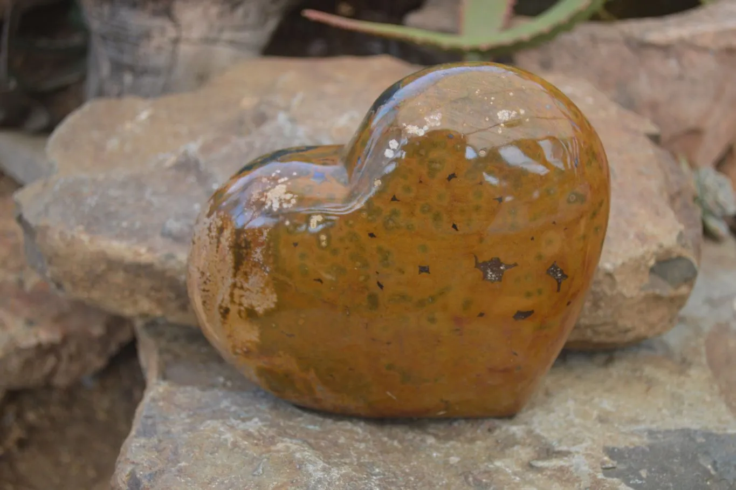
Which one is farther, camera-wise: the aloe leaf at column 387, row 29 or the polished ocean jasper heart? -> The aloe leaf.
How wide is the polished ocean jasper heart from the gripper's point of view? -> 0.136 m.
